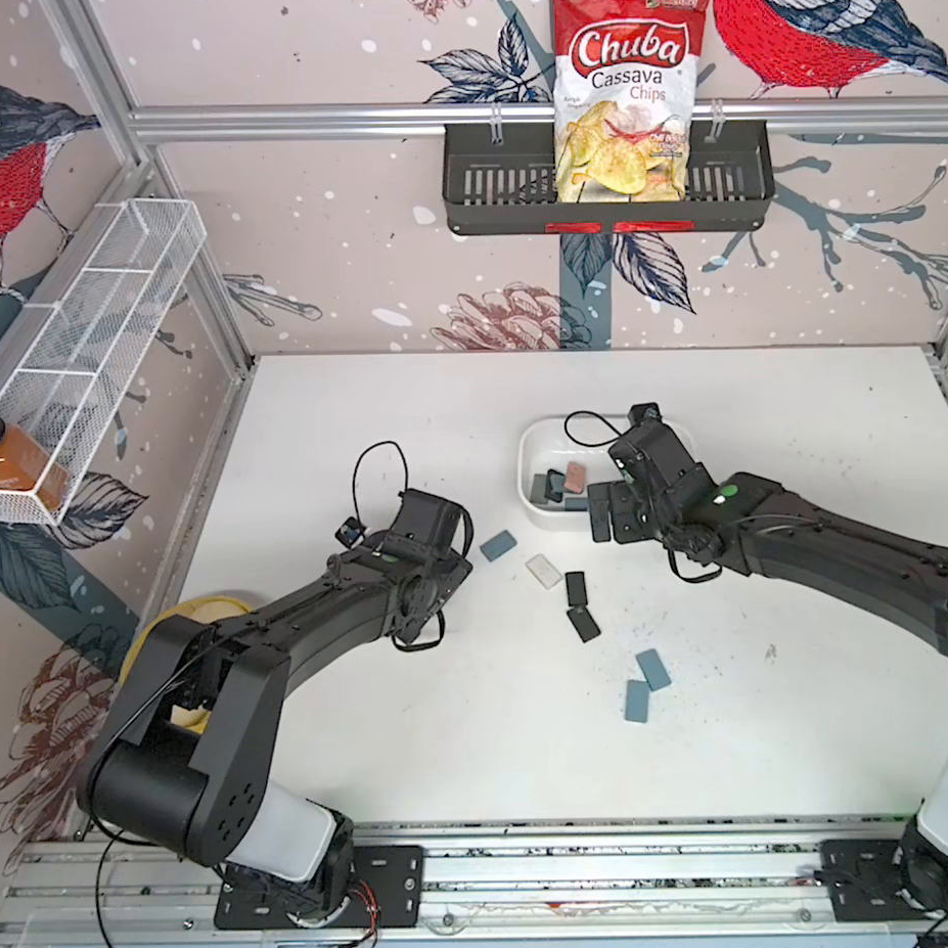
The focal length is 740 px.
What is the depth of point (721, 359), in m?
1.239
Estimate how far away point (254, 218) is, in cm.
109.2
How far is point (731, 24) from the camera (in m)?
0.900
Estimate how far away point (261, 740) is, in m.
0.458
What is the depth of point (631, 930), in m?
0.727
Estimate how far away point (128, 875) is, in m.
0.779
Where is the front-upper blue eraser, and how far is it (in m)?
(653, 670), 0.893 m
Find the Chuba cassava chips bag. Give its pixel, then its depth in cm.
(625, 57), 86.5 cm
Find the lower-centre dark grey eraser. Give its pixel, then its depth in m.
(583, 624), 0.925 m
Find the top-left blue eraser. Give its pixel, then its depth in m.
(501, 542), 0.998 m
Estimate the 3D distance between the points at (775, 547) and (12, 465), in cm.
63.9
